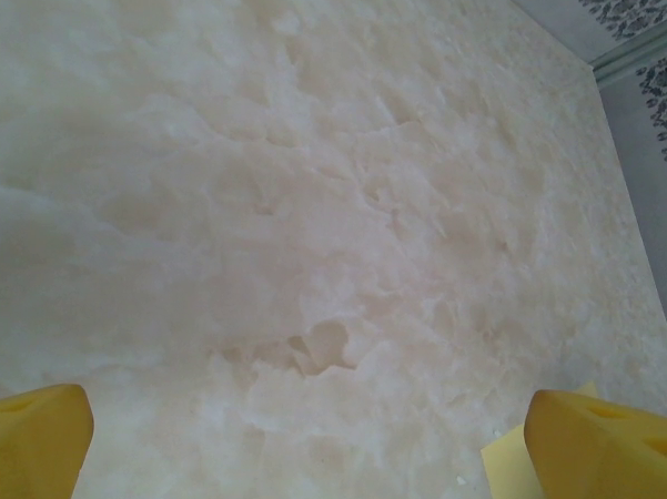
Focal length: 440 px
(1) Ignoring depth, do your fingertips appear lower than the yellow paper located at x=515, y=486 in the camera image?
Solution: No.
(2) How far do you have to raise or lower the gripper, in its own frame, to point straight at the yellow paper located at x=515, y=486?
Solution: Shift 20.0 cm down.
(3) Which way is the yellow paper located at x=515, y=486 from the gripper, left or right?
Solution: Right, that's it.
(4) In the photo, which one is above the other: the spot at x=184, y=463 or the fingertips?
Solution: In the photo, the fingertips are above the spot at x=184, y=463.
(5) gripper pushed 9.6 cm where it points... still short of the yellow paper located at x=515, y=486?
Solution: Yes.
